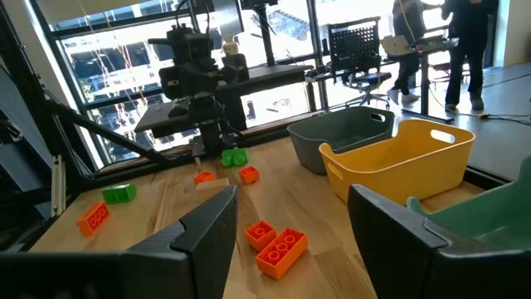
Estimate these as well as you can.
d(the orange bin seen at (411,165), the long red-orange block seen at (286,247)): 193 millimeters
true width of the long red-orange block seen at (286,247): 37 millimeters
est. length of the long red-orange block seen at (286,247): 66 millimeters
